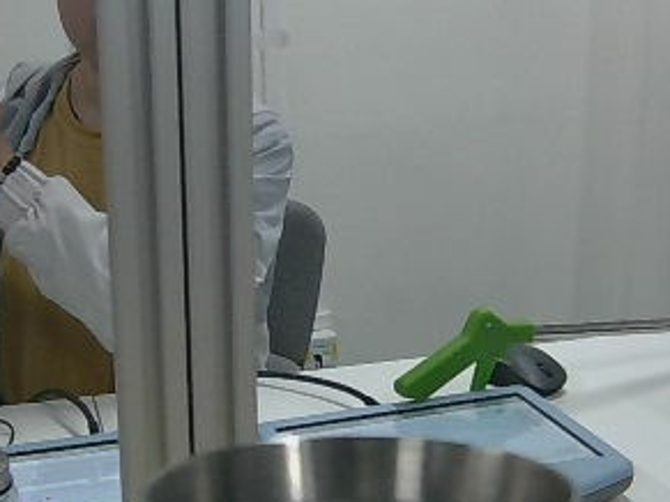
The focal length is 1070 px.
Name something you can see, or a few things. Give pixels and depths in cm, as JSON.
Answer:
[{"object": "operator", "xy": [28, 201], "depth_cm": 108.8}]

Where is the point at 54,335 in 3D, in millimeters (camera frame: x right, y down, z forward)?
(-351, 105, 1319)

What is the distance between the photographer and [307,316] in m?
1.649

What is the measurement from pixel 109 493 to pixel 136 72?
0.539 meters

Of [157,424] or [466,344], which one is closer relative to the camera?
[157,424]

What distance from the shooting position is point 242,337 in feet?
1.562

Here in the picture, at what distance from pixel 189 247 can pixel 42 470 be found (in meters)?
0.552

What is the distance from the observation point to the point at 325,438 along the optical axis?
0.452 ft

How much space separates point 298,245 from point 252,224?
1.149 m

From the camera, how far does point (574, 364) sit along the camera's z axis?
1.294 meters

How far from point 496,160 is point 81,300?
1750 mm

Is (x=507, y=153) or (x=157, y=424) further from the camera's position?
(x=507, y=153)

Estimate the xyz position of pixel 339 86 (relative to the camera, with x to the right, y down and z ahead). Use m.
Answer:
(0.009, -0.386, 2.543)

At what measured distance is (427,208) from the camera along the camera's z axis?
2.683m

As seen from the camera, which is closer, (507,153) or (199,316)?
(199,316)

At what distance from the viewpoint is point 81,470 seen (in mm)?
934

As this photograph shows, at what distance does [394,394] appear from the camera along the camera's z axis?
3.833 feet

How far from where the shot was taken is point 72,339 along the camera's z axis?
1.315 m
